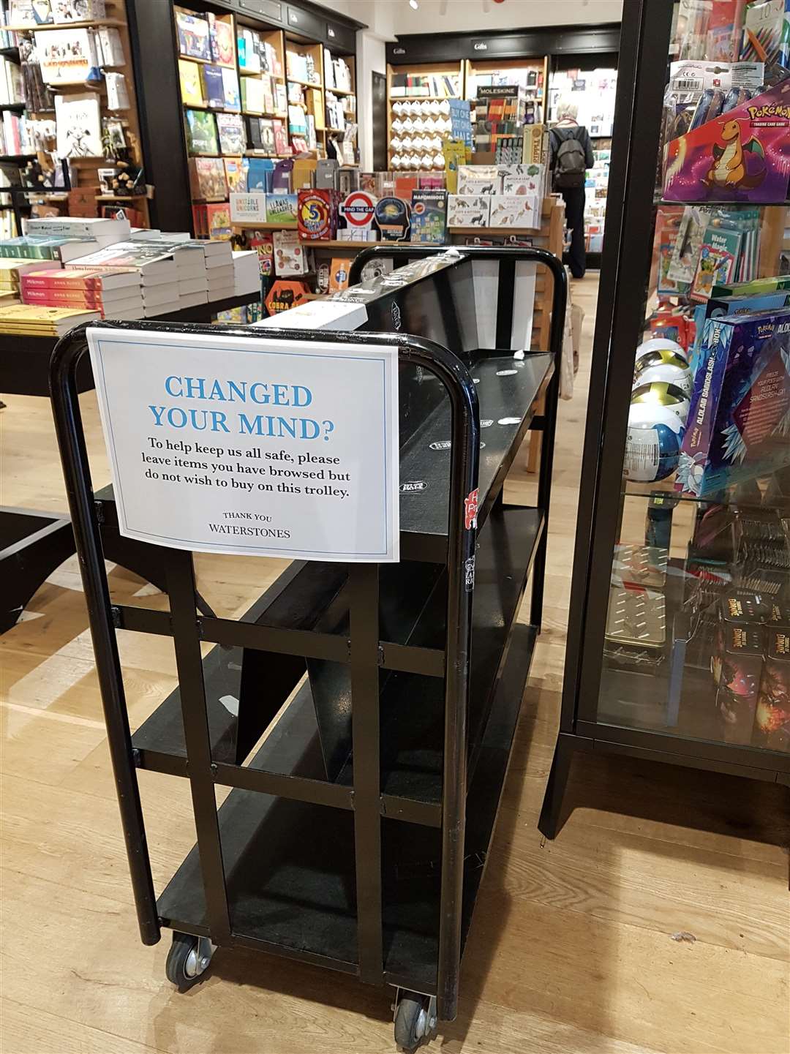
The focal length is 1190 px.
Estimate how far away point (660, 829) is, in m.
2.730
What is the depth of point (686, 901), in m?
2.527
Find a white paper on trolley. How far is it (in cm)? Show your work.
Position in the image: (252, 442)
Opposite edges: (100, 403), (398, 480)
Apparent size = sqrt((398 - 100)^2 + (480 - 403)^2) = 308 px
Actual size: about 47.4 cm
Distance = focal length * actual size / apparent size = 1190 * 47.4 / 308 = 183.1 cm
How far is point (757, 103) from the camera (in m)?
2.258
